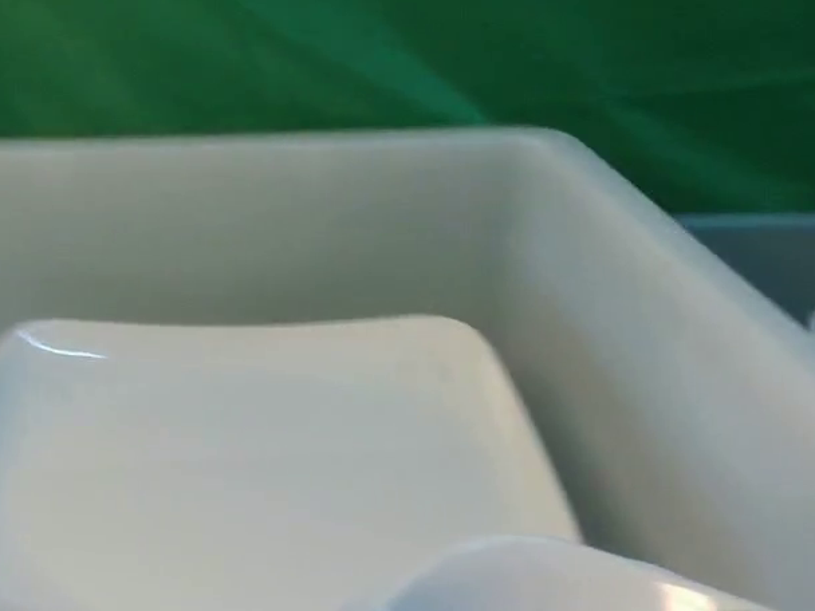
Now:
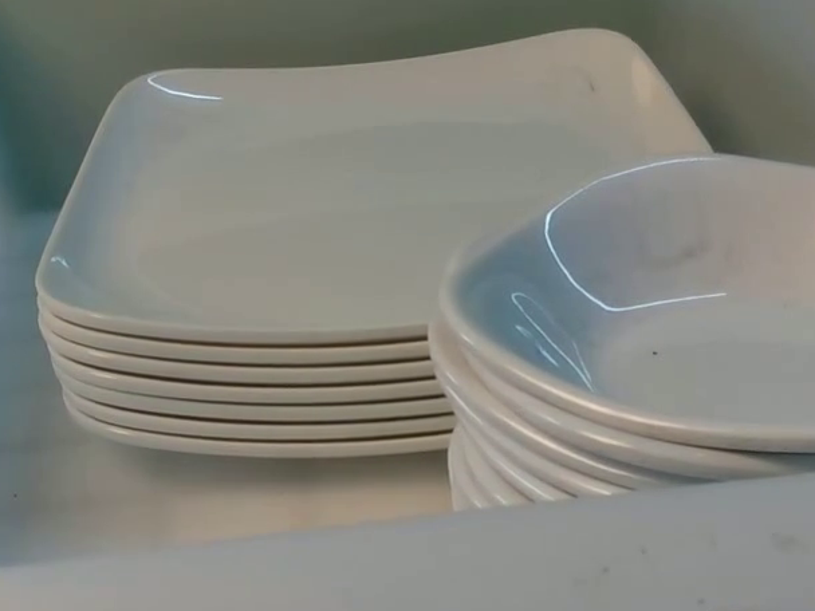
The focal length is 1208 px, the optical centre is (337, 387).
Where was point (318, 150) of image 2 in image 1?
[191, 419]
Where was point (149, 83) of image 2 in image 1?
[27, 339]
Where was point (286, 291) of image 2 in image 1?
[157, 589]
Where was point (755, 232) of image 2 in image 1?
out of view
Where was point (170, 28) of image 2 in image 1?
[53, 272]
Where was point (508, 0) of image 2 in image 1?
[372, 269]
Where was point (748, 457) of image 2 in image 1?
out of view
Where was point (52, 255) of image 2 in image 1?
out of view
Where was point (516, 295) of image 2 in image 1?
out of view
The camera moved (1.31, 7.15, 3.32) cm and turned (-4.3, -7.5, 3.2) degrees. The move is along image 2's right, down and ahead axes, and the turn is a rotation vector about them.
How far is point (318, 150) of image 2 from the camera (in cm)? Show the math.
In image 1: (191, 419)
Lens distortion: small
With the camera's turn undone = (191, 419) rotated by (4.3, 7.5, -3.2) degrees = (349, 332)
Shift in y = 332 − 150 = 182 px
Pixels from centre = 332 − 387 = -55 px
Depth = (focal length × move down − pixels from centre × move ahead) / shift = (1208 × 7.15 − (-55) × 3.32) / 182 = (8637.2 − (-182.6)) / 182 = 8819.8 / 182 = 48.5 cm
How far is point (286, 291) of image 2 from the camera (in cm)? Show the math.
In image 1: (157, 589)
Lens distortion: small
With the camera's turn undone = (157, 589) rotated by (4.3, 7.5, -3.2) degrees = (326, 500)
Shift in y = 500 − 291 = 209 px
Pixels from centre = 500 − 387 = 113 px
Depth = (focal length × move down − pixels from centre × move ahead) / shift = (1208 × 7.15 − 113 × 3.32) / 209 = (8637.2 − 375.16) / 209 = 8262.04 / 209 = 39.5 cm
